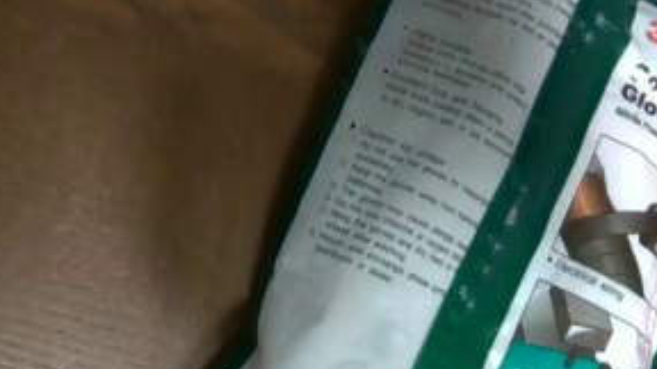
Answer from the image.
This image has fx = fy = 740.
Depth reading at the glove pack at (487,276)? A rough figure will do. Write numbers in words. twenty centimetres
how far away is pixel (644,292) from the camera in this shot
A rough figure will do. Write numbers in words. twenty-one centimetres
If I'm looking through this camera, how far away is pixel (270,124)? A rough figure will do. Write numbers in words. twenty-three centimetres
Under 8 centimetres from the camera, pixel (425,126)? (Y/N) N
Compute the depth of pixel (138,338) in camera coordinates. A rough figure will do. Write numbers in words. twenty-one centimetres
Tell me the distance from the viewpoint to pixel (201,367). A rough figure will do. Write numbers in words. twenty-two centimetres
camera to pixel (55,33) distance pls
A rough figure will do. Write numbers in words. twenty-two centimetres
